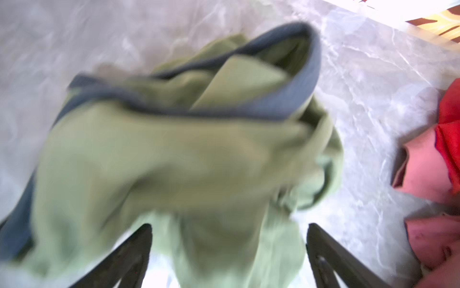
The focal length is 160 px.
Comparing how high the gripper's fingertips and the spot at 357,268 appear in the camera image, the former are higher.
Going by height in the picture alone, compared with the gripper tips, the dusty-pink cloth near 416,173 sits higher.
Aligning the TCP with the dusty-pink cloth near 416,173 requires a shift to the right.
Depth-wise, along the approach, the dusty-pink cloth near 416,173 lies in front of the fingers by 9.4 cm.
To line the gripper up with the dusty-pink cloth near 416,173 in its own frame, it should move 22.7 cm to the right and 3.1 cm down.
